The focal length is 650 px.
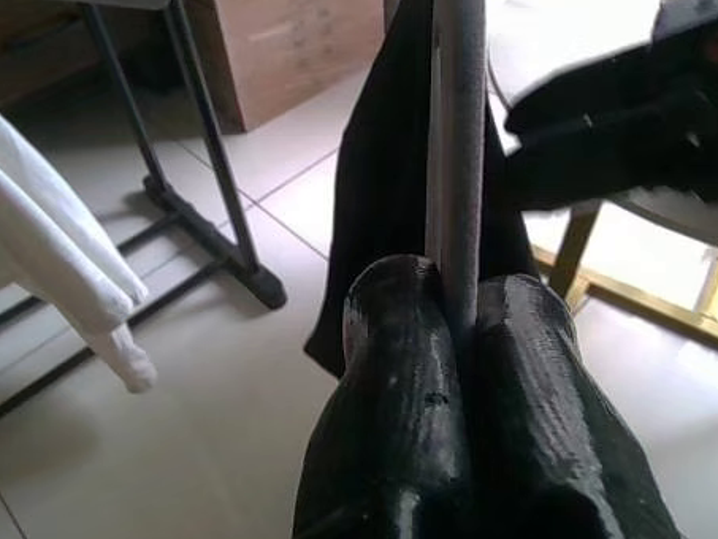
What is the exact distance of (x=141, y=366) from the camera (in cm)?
85.2

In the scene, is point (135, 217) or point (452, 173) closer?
point (452, 173)

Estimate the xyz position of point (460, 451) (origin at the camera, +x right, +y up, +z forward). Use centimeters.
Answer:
(1.0, -1.8, 6.3)

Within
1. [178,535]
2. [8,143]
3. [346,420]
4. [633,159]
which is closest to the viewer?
[346,420]

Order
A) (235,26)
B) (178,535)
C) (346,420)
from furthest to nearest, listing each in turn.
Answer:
(235,26)
(178,535)
(346,420)

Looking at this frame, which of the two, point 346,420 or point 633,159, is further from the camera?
point 633,159

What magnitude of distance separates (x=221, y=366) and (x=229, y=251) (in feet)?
0.572

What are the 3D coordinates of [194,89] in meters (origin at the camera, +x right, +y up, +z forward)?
(-0.171, 0.186, 0.661)

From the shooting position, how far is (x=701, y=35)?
160 millimetres

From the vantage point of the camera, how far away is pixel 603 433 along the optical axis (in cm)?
6.3

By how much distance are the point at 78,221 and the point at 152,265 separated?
364mm

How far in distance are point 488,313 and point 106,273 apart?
0.717 meters

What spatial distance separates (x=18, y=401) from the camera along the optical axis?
0.902 meters

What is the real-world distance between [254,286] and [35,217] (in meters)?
0.371

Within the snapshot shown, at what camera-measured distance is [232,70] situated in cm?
105.8

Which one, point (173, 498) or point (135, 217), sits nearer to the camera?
point (173, 498)

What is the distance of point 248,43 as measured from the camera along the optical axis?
1048mm

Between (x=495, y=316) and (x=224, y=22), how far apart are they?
3.378ft

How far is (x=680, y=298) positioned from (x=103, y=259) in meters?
0.828

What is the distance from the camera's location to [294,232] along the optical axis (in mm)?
1037

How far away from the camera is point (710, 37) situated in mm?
158

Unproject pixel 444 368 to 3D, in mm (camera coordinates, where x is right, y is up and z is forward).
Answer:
(9, -11, 70)

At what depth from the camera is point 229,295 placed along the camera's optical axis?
96.9 centimetres
